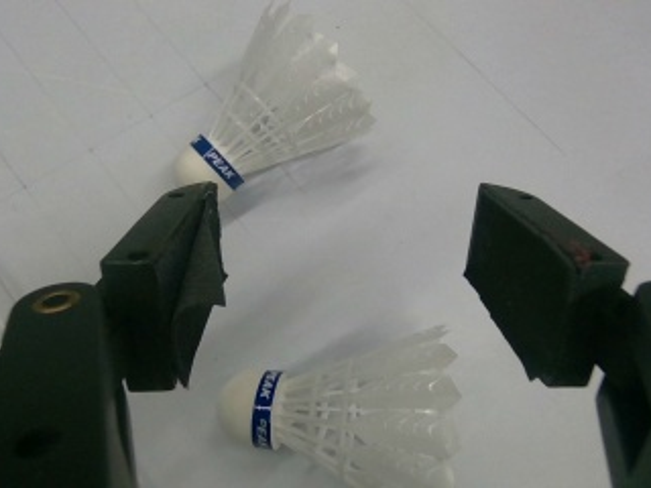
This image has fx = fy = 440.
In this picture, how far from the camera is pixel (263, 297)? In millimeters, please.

181 mm

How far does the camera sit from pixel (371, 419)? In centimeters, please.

12.8 cm

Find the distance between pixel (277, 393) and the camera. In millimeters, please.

146 mm

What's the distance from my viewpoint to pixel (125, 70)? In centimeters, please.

20.6 cm

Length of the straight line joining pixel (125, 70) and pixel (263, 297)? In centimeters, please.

12.7 cm

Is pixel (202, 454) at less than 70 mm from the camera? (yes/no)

no

